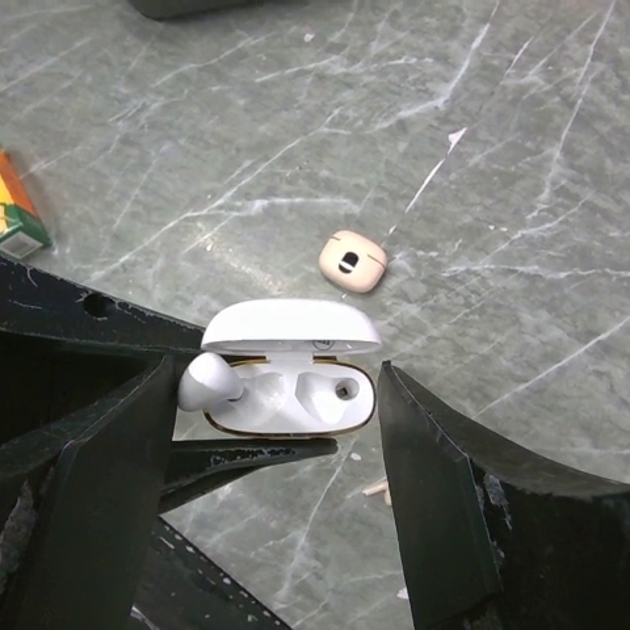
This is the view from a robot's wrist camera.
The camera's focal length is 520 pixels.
The range from the camera to the charging case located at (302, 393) is 6 inches.
With respect to the fingers, the earbud is located on the left.
